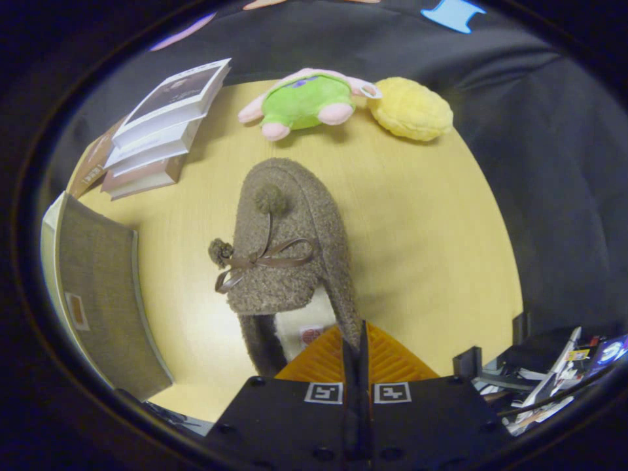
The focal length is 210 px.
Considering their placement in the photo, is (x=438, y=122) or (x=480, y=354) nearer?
(x=480, y=354)

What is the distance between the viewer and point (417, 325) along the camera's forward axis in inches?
9.61

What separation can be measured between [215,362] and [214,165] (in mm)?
324

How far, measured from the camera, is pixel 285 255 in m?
0.123

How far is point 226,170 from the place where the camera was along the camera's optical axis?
305 mm

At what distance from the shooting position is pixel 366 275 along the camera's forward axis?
0.867ft

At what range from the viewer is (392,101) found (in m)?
0.298

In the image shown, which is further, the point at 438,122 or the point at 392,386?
the point at 438,122

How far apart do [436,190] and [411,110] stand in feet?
0.581

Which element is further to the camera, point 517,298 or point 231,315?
point 517,298

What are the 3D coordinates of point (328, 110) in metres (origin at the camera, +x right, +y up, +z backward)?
(0.009, 0.200, -0.253)

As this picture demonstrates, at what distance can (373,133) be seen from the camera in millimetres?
363

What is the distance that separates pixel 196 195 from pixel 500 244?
55.7 cm

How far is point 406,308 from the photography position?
0.827 feet

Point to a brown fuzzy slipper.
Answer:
(289,242)

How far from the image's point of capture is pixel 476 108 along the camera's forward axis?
0.554 meters

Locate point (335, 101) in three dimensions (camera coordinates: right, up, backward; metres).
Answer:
(0.018, 0.218, -0.248)

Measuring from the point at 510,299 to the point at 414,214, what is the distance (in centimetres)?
29.0
